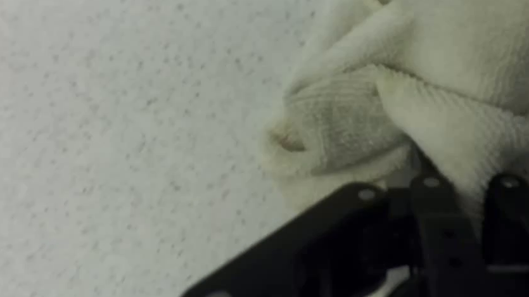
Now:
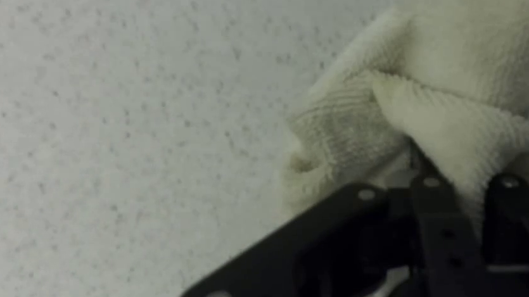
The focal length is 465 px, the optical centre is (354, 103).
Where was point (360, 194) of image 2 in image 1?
on the gripper
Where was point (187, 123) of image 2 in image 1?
out of view
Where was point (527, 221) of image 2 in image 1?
on the gripper
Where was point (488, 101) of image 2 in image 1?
moved
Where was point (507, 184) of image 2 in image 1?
on the gripper
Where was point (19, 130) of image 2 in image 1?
out of view
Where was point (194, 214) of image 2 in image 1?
out of view
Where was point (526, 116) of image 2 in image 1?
moved
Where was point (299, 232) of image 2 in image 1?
on the gripper
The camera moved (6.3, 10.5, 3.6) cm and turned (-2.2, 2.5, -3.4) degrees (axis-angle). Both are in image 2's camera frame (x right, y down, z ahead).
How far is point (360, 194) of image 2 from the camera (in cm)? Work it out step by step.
In image 1: it moves with the camera, so can't triangulate
Estimated depth ≈ 11.9 cm
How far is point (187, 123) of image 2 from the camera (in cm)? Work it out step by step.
In image 1: out of view, so can't triangulate
Estimated depth ≈ 18.1 cm
